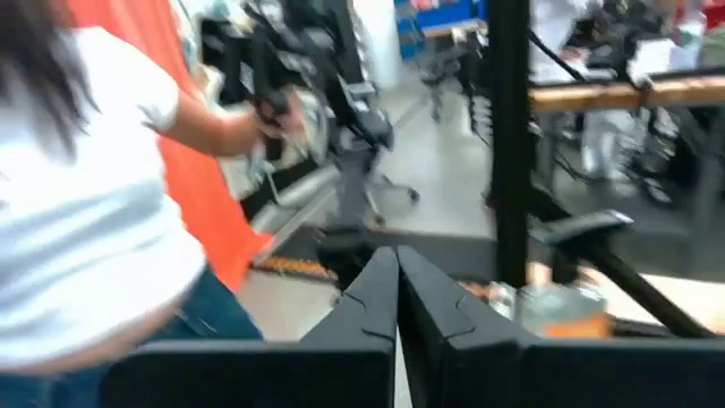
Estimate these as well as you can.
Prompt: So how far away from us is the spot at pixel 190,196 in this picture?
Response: 189 cm

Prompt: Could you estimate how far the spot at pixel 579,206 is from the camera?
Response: 193 cm

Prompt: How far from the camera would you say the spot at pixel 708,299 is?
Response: 48 cm

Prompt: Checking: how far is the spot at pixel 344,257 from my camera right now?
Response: 58 cm

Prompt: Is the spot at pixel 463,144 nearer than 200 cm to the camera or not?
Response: No

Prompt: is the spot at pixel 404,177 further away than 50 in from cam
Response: Yes

